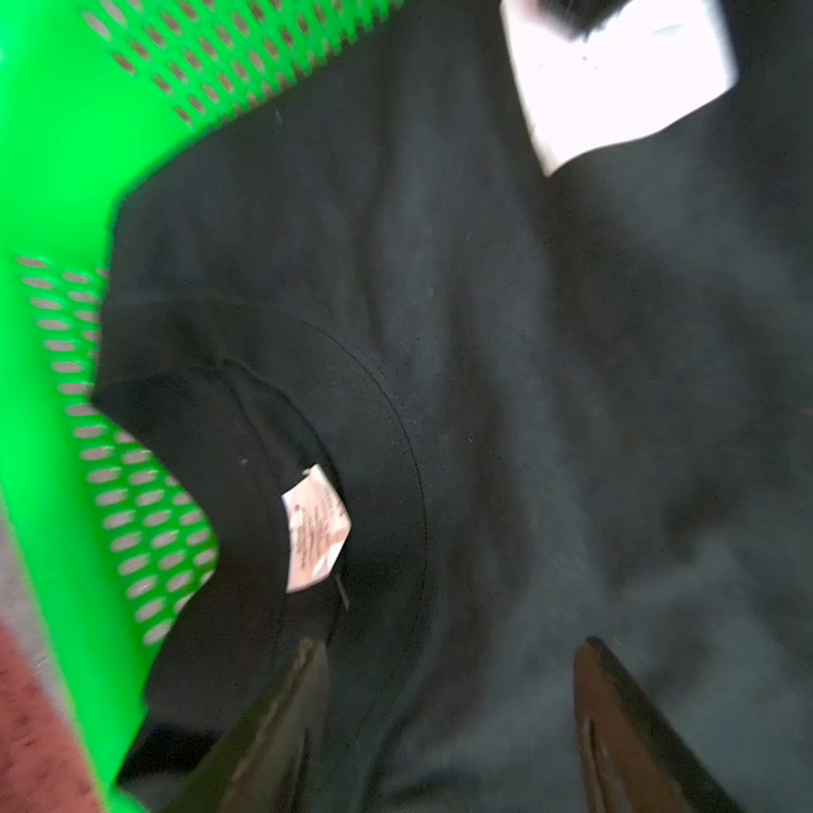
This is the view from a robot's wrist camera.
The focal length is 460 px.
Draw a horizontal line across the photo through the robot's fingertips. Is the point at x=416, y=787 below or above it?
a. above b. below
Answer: b. below
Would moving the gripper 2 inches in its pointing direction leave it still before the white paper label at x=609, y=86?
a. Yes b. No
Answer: a. Yes
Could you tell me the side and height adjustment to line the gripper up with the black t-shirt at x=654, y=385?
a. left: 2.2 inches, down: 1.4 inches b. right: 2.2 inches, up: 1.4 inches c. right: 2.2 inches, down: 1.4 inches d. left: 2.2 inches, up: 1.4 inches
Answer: b. right: 2.2 inches, up: 1.4 inches
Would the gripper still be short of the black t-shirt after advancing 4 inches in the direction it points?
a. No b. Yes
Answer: a. No
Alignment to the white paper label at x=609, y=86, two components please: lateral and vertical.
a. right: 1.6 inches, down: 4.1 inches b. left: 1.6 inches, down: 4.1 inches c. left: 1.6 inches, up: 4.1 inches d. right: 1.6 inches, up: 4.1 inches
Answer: d. right: 1.6 inches, up: 4.1 inches
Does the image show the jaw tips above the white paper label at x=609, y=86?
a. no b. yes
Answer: a. no
